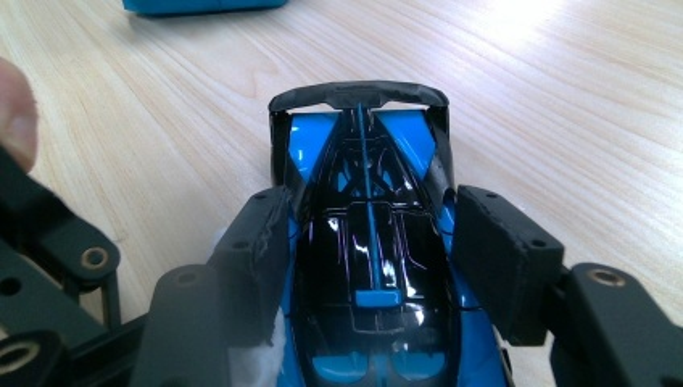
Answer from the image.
Given the surface at x=385, y=341 and the surface at x=519, y=100, the farther one from the lens is the surface at x=519, y=100.
As far as I can tell, the surface at x=601, y=120 is 16.9 cm from the camera.
From where the picture was taken, the surface at x=392, y=295 is about 7.9 cm away.
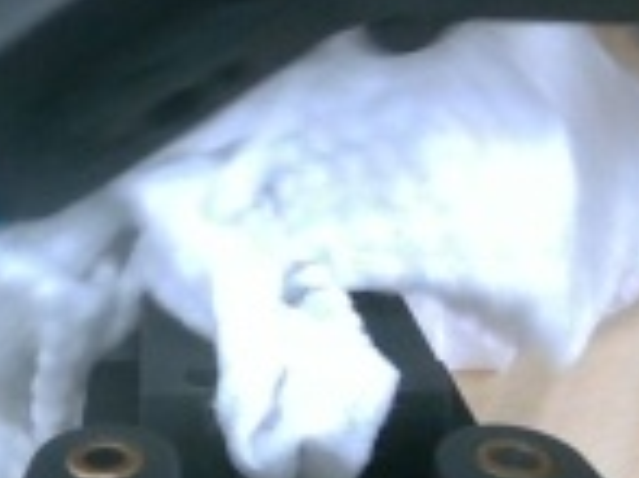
As far as I can tell, the surface at x=380, y=6 is 7.4 cm from the camera.
From where the picture was taken, the surface at x=489, y=2 is about 7.3 cm away.
